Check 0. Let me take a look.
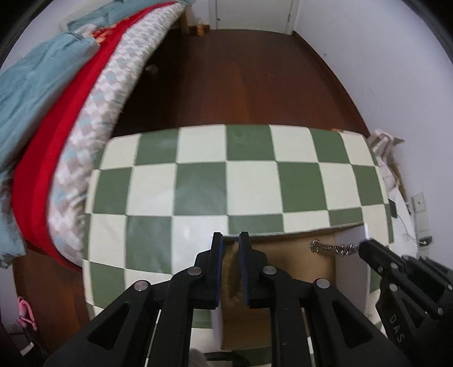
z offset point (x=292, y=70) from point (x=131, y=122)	0.191 m
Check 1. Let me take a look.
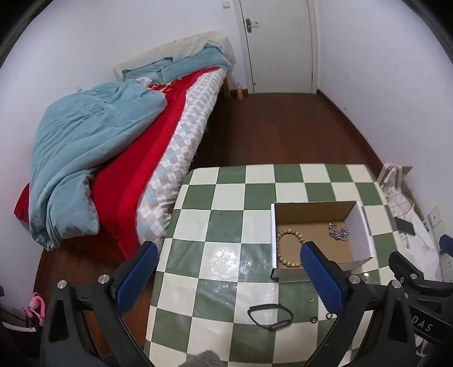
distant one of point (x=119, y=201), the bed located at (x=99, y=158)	the bed located at (x=99, y=158)
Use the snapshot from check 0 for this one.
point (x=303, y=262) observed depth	0.205 m
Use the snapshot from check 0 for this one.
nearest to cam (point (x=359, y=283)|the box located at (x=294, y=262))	point (x=359, y=283)
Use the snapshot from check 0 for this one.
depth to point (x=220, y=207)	0.230 m
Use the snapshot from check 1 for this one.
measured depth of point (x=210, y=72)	1.274 m
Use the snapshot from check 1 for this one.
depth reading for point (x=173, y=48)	1.458 m
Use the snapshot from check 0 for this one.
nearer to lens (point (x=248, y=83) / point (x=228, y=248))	point (x=228, y=248)
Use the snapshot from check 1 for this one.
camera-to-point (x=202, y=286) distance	0.286 m
